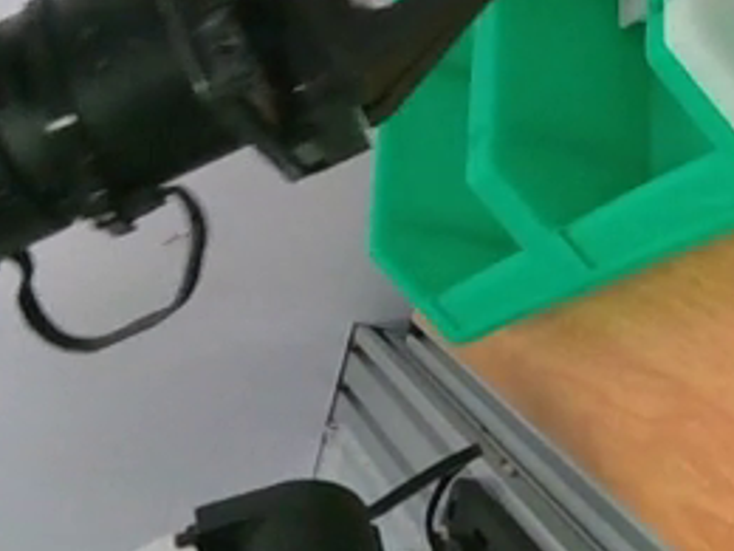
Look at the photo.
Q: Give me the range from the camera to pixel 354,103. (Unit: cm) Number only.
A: 27
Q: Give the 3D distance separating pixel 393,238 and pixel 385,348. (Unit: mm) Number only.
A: 186
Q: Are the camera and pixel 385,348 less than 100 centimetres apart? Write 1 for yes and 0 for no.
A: 1
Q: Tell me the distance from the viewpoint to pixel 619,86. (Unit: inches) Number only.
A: 18
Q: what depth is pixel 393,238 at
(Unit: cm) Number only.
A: 55
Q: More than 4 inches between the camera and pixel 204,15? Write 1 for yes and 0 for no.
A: 1
